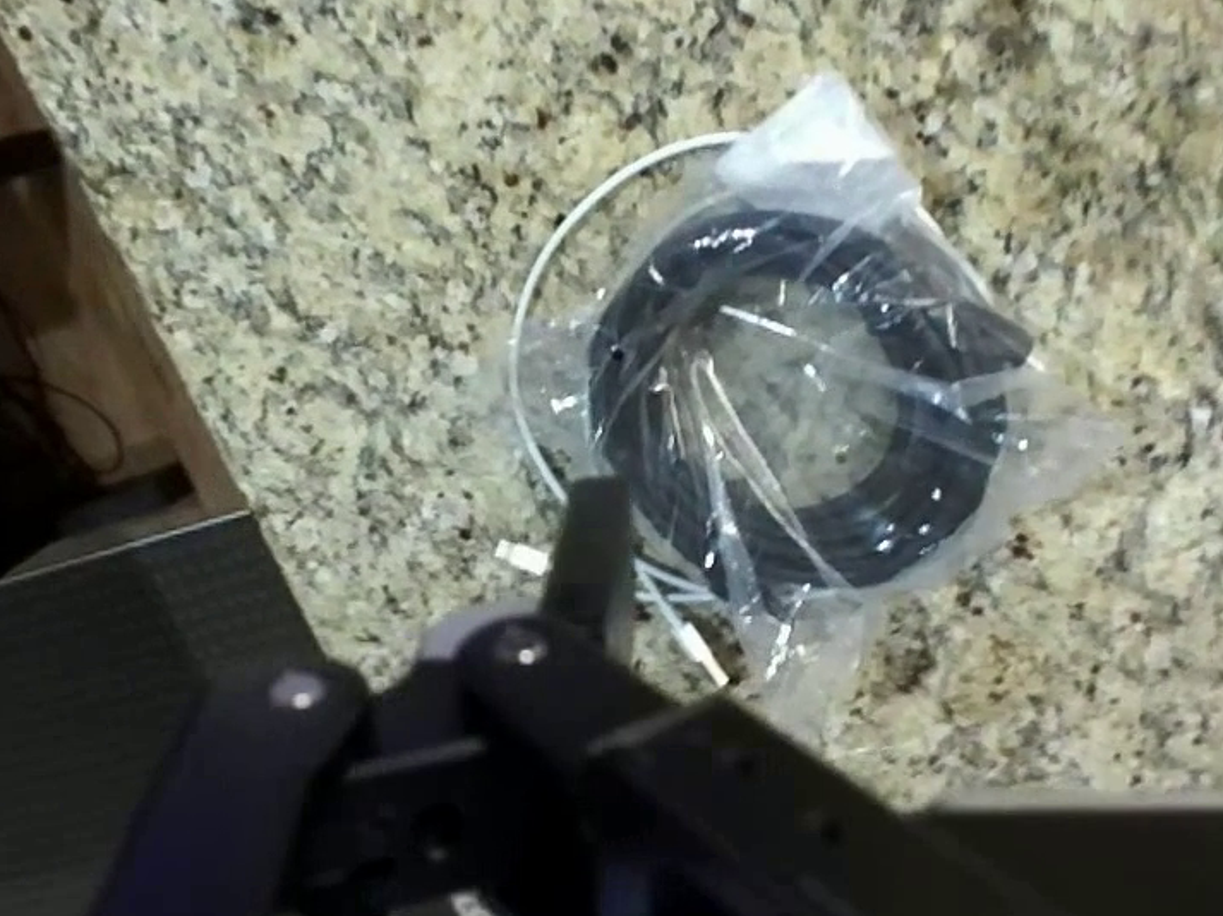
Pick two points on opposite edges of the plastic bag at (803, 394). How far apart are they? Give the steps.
Physical size ≈ 15.3 cm
Edge pixels: (658, 222), (953, 572)
Size in pixels = sqrt((953 - 658)^2 + (572 - 222)^2) = 458 px
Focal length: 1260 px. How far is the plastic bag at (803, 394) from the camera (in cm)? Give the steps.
Depth = focal length * physical size / size in pixels = 1260 * 15.3 / 458 = 42.1 cm
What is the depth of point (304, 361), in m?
0.44
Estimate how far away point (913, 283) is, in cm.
39.5
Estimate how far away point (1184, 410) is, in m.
0.40
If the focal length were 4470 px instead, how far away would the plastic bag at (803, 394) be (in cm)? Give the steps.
Depth = focal length * physical size / size in pixels = 4470 * 15.3 / 458 = 149.3 cm
